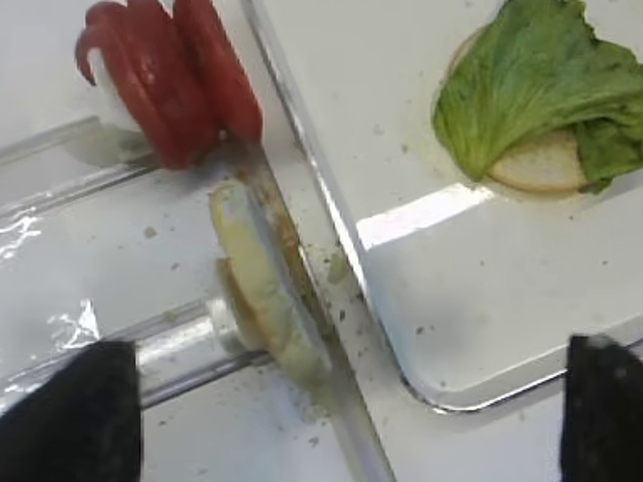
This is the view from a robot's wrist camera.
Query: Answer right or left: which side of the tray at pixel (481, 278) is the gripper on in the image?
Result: Left
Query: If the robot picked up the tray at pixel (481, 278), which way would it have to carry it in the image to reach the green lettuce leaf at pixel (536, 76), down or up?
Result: Up
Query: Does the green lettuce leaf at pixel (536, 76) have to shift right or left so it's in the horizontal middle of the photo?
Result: Left
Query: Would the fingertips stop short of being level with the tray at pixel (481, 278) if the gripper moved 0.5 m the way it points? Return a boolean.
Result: False
